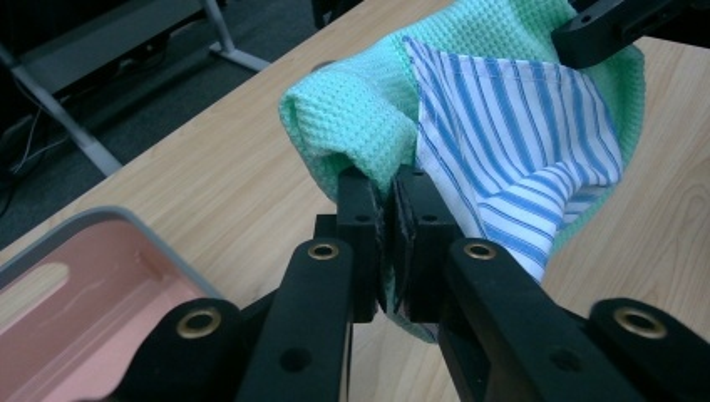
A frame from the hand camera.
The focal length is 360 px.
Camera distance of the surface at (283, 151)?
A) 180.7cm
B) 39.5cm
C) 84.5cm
B) 39.5cm
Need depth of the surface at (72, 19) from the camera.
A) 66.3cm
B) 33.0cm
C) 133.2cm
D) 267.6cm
C) 133.2cm
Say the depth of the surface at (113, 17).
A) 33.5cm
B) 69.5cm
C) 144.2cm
C) 144.2cm
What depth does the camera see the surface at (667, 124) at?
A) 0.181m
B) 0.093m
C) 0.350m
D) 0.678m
C) 0.350m
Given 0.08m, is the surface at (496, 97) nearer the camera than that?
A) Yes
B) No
B) No
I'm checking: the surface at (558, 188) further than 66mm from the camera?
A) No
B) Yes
B) Yes
